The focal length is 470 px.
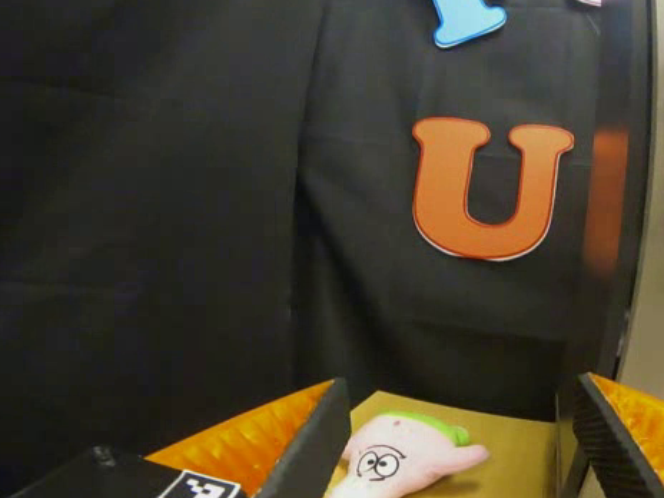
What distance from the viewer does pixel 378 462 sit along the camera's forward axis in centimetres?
55.6

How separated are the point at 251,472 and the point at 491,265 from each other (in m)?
0.783

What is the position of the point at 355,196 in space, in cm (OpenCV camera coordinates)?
(4.8, -12.2, 94.3)

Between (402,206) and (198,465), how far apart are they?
0.832m

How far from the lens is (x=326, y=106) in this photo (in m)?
0.955

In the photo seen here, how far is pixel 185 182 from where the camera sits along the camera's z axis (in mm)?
807

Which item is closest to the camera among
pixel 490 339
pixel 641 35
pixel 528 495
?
pixel 641 35

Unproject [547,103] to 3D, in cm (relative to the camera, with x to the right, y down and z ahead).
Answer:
(40.5, -31.6, 76.3)

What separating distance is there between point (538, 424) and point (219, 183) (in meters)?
0.798

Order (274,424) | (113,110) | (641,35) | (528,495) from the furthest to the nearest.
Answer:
(113,110)
(528,495)
(641,35)
(274,424)

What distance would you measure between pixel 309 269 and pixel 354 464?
0.531m

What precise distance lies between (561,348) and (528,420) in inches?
8.00

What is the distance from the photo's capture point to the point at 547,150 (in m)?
0.755

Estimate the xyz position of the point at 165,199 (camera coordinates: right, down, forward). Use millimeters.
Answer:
(-306, -87, 787)

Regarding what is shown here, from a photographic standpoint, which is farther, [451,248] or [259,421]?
[451,248]

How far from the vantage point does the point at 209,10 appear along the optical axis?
29.06 inches

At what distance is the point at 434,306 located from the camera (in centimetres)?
88.6

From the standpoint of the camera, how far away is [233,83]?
823 millimetres

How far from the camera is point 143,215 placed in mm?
766

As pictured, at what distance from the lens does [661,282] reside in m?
0.308

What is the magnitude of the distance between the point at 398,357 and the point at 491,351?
8.01 inches

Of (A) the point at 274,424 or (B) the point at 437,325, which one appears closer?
(A) the point at 274,424

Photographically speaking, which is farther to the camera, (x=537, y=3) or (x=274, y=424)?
(x=537, y=3)
